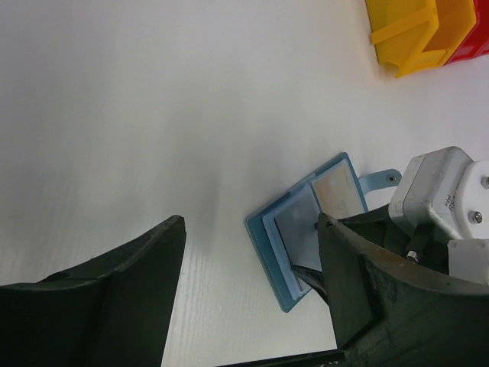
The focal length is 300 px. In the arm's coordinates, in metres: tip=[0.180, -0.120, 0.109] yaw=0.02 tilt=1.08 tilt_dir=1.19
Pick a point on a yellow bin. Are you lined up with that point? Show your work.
Yellow bin: at (409, 34)
Where the gripper would land if it went straight down: (177, 217)
Error right in the picture ≈ 0.257 m
Error up in the picture ≈ 0.208 m
Picture right, in the arm's axes = (cos(yaw), sin(yaw)) = (cos(0.02), sin(0.02)) = (1.000, 0.020)
Picture up, in the arm's axes = (-sin(yaw), cos(yaw)) = (-0.020, 1.000)
Move = error right * picture right + error up * picture up = 0.257 * (1.000, 0.020) + 0.208 * (-0.020, 1.000) = (0.253, 0.213) m
Target = tip + move = (0.180, -0.120) + (0.253, 0.213) = (0.433, 0.093) m
Length of the move = sqrt(0.253^2 + 0.213^2) = 0.331 m
Lined up (within 0.02 m)? 0.331 >= 0.02, so no
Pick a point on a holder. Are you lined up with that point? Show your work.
Holder: at (279, 245)
Where the gripper would land if it went straight down: (177, 217)
Error right in the picture ≈ 0.096 m
Error up in the picture ≈ -0.028 m
Picture right, in the arm's axes = (cos(yaw), sin(yaw)) = (cos(0.02), sin(0.02)) = (1.000, 0.020)
Picture up, in the arm's axes = (-sin(yaw), cos(yaw)) = (-0.020, 1.000)
Move = error right * picture right + error up * picture up = 0.096 * (1.000, 0.020) + (-0.028) * (-0.020, 1.000) = (0.097, -0.026) m
Target = tip + move = (0.180, -0.120) + (0.097, -0.026) = (0.277, -0.146) m
Length of the move = sqrt(0.097^2 + (-0.026)^2) = 0.100 m
Lined up (within 0.02 m)? 0.100 >= 0.02, so no
